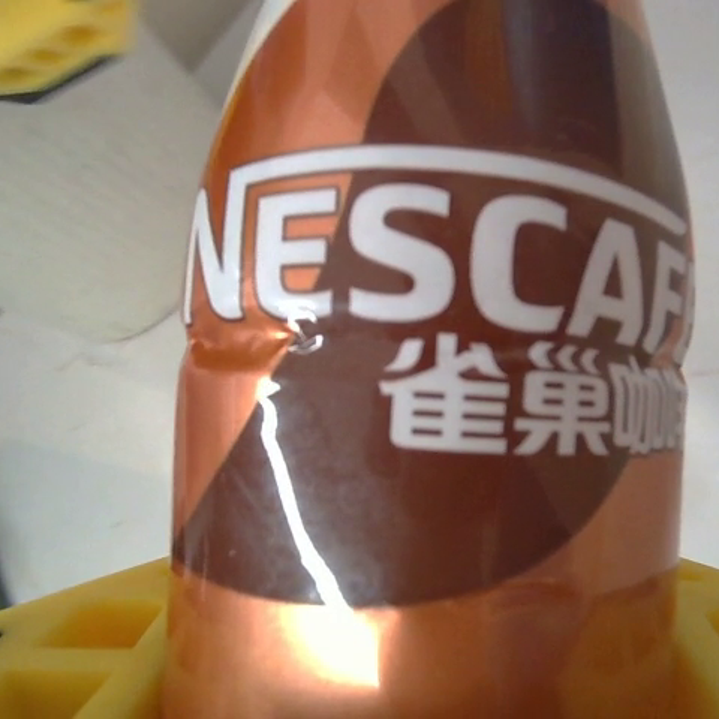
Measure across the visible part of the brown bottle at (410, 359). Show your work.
Actual size ~ 5.7 cm
Edge pixels: (188, 348), (681, 373)
Size in pixels = sqrt((681 - 188)**2 + (373 - 348)**2) = 494 px
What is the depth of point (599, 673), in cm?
5.5
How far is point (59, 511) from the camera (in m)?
0.41
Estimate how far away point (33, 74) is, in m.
0.15
